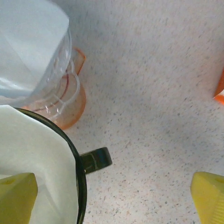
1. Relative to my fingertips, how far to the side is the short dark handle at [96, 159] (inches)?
Best guess: 0.4 inches left.
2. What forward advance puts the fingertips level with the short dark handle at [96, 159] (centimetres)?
It's 2.8 centimetres.
